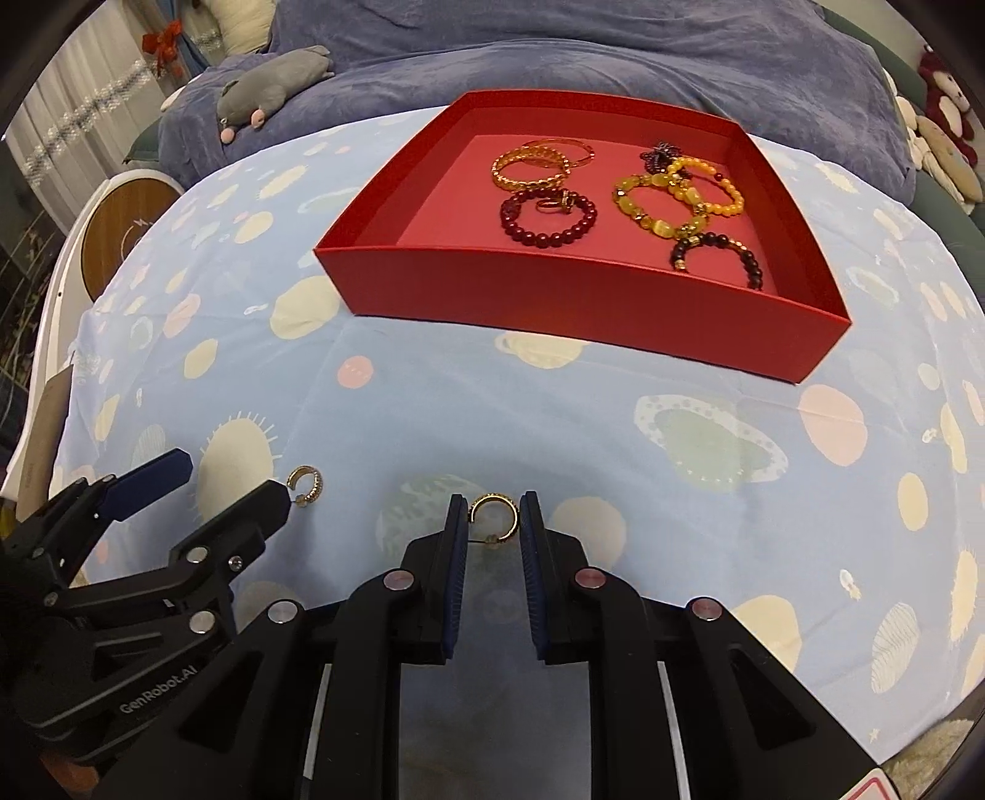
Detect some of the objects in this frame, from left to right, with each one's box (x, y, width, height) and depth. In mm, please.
- red box: [315, 90, 536, 292], 219 mm
- gold bracelet: [491, 146, 80, 47], 247 mm
- dark red bead bracelet: [500, 188, 97, 61], 216 mm
- gold bracelet: [613, 174, 96, 65], 194 mm
- gold bracelet: [664, 156, 80, 61], 210 mm
- black bead bracelet: [670, 231, 93, 59], 174 mm

